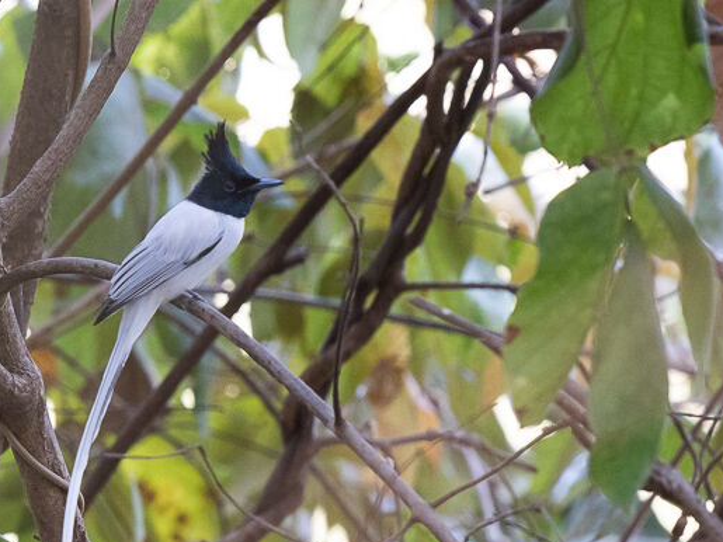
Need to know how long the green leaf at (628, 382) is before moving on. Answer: 12.6 cm
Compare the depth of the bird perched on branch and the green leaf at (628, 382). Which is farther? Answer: The bird perched on branch
